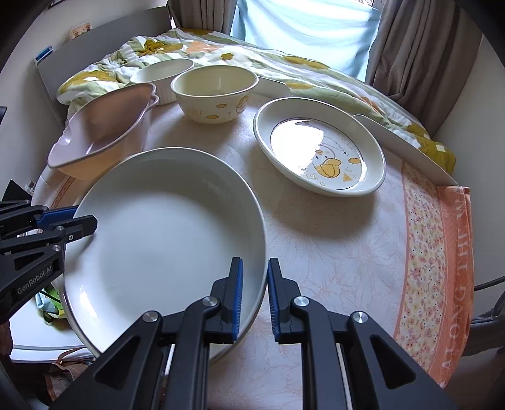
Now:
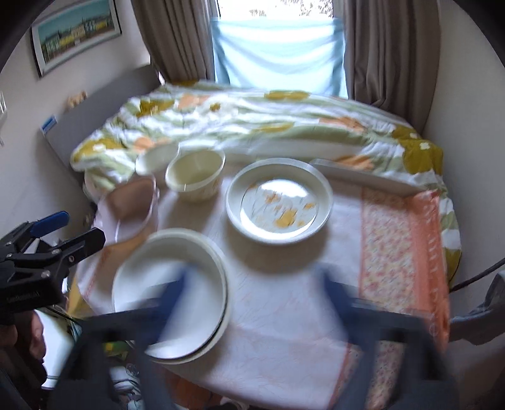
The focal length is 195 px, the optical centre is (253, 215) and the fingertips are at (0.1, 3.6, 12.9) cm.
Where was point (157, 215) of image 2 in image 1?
[146, 134]
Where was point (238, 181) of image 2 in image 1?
[270, 108]
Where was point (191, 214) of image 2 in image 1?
[197, 138]
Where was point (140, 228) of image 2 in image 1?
[118, 137]
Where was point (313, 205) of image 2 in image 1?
[359, 161]
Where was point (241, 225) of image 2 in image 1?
[273, 157]
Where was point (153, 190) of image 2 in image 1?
[151, 96]
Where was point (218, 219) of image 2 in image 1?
[236, 150]
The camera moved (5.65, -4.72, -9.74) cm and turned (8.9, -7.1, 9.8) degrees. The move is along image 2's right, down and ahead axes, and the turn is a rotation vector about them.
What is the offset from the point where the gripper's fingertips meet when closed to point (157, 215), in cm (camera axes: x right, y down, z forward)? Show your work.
Same point in image 1: (146, 134)
Lens distortion: too large to triangulate
Depth ≈ 31.8 cm
Right of the camera ≈ -17.2 cm
Down from the camera ≈ 0.0 cm
Offset = (right, down, depth) - fingertips = (-17.2, 0.0, 31.8) - (0.1, 3.6, 12.9) = (-17.3, -3.6, 18.9) cm
Is that point where the fingertips would close? no
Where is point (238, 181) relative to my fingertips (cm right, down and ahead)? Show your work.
Same point in image 1: (270, 108)
Lens distortion: too large to triangulate
Depth ≈ 34.3 cm
Right of the camera = (x - centre x) × depth / focal length = (238 - 253) × 34.3 / 195 = -2.6 cm
Down from the camera = (y - centre y) × depth / focal length = (181 - 215) × 34.3 / 195 = -6.0 cm
Offset = (right, down, depth) - fingertips = (-2.6, -6.0, 34.3) - (0.1, 3.6, 12.9) = (-2.7, -9.6, 21.4) cm
Is that point where the fingertips would close? no
